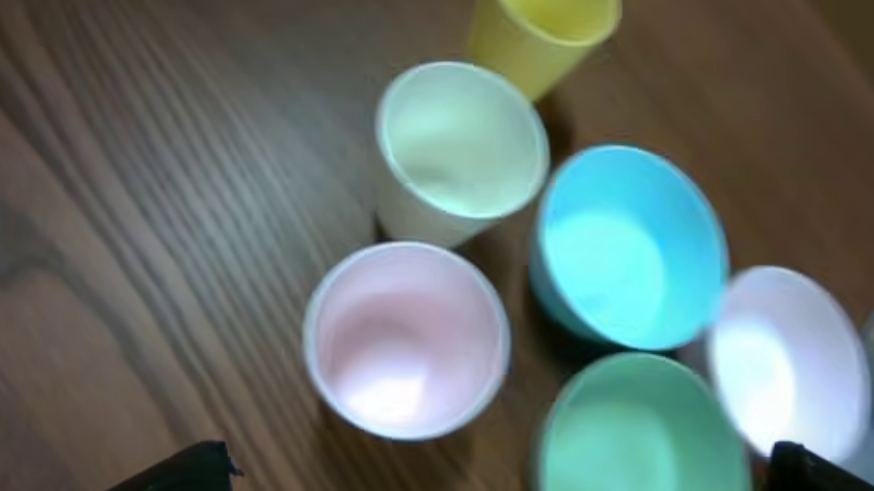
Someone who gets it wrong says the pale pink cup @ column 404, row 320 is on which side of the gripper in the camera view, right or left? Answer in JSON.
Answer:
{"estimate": "right"}
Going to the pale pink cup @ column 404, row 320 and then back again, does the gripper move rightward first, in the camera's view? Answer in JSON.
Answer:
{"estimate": "no"}
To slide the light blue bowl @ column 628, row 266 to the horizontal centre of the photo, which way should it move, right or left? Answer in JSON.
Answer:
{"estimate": "left"}
